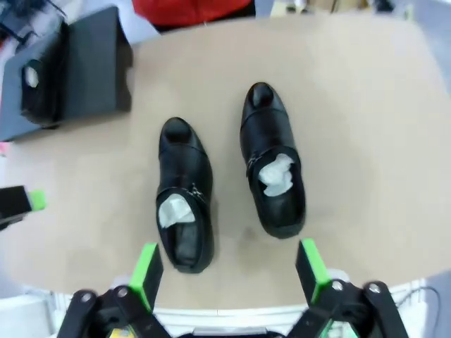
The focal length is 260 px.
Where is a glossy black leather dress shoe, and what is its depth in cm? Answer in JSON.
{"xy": [265, 134], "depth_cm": 38.3}
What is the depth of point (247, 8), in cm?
71.2
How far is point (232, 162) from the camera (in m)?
0.454
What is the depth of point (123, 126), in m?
0.503
